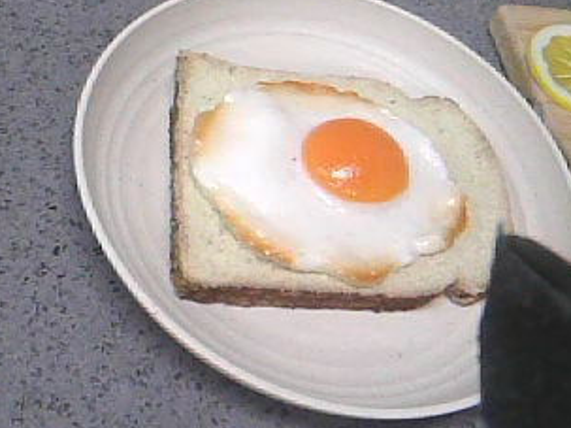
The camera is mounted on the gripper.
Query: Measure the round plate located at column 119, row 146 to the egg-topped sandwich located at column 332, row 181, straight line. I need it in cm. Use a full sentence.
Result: The distance separating the round plate located at column 119, row 146 and the egg-topped sandwich located at column 332, row 181 is roughly 8.3 cm.
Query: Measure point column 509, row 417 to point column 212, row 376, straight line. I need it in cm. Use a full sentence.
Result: The distance separating point column 509, row 417 and point column 212, row 376 is roughly 22.3 cm.
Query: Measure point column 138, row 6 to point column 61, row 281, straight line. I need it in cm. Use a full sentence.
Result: The distance separating point column 138, row 6 and point column 61, row 281 is roughly 14.5 cm.
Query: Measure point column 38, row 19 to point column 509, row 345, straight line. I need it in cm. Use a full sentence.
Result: The distance separating point column 38, row 19 and point column 509, row 345 is roughly 32.7 cm.
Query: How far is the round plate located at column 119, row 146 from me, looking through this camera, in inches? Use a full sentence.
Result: The round plate located at column 119, row 146 has a depth from the camera of 13.9 in.
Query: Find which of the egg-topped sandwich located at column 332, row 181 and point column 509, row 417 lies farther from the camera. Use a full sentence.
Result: Of the egg-topped sandwich located at column 332, row 181 and point column 509, row 417, the more remote from the camera is the egg-topped sandwich located at column 332, row 181.
